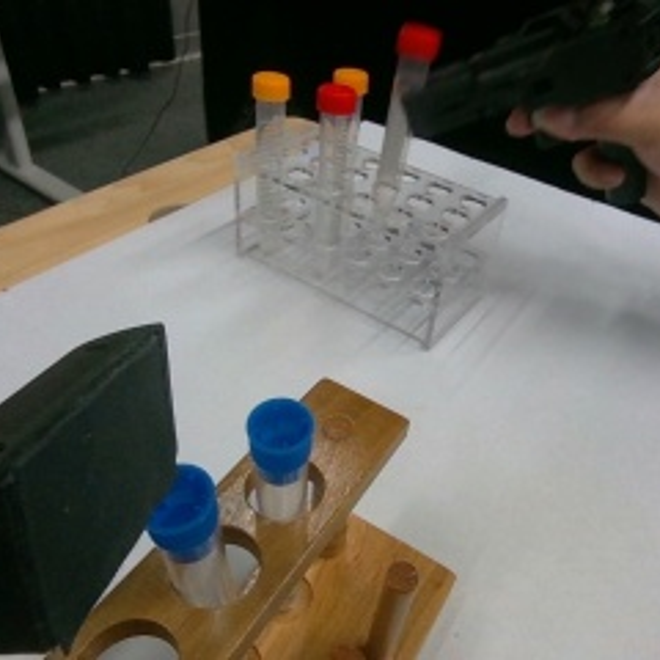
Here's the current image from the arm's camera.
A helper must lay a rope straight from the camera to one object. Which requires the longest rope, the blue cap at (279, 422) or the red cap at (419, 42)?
the red cap

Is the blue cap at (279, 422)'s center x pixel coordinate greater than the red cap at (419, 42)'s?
no

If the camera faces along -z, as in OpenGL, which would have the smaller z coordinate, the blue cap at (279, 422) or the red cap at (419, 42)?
the red cap

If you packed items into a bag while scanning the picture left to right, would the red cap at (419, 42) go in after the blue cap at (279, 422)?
yes

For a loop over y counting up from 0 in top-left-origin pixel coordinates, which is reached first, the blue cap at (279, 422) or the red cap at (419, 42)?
the red cap

